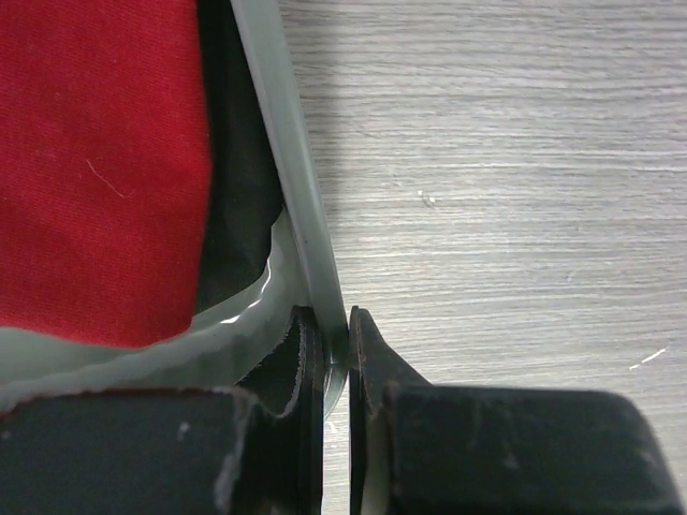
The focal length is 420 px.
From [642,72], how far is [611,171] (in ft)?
0.13

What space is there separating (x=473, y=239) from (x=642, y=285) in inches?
3.99

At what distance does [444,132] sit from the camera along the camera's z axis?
16.2cm

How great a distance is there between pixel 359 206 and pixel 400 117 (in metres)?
0.04

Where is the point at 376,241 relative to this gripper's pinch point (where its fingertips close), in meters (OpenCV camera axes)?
(0.017, -0.026, 0.034)

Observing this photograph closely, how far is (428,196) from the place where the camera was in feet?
0.57

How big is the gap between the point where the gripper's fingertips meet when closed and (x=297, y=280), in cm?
3.0

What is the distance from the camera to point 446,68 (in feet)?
0.49

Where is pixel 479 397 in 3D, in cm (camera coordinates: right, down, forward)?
(1.1, 1.1, 3.3)

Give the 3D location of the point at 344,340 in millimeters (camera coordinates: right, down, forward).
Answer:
(0, 26, 134)

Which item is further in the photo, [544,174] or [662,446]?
[662,446]

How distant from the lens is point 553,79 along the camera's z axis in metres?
0.16

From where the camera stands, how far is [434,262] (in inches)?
7.57

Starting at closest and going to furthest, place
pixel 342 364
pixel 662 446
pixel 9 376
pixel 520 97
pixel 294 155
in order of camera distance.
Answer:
1. pixel 294 155
2. pixel 342 364
3. pixel 520 97
4. pixel 9 376
5. pixel 662 446

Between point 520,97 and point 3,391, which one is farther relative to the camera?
point 3,391

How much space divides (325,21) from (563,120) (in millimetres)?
99

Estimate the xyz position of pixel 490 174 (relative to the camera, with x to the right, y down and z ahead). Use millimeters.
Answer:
(60, -35, 173)

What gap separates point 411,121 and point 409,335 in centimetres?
10.6

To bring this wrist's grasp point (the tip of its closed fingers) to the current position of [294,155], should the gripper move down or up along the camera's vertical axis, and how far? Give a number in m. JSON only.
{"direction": "up", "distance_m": 0.047}

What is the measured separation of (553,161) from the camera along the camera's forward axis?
17.3cm

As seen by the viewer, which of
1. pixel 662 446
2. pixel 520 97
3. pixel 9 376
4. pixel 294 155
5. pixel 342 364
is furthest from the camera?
pixel 662 446

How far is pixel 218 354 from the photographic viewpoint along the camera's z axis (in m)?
0.19

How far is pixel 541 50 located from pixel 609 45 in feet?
0.08

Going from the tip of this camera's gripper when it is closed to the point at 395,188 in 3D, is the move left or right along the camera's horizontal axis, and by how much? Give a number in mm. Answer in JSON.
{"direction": "right", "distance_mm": 24}

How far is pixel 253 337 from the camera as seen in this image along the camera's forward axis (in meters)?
0.19

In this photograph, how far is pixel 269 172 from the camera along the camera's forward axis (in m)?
0.14
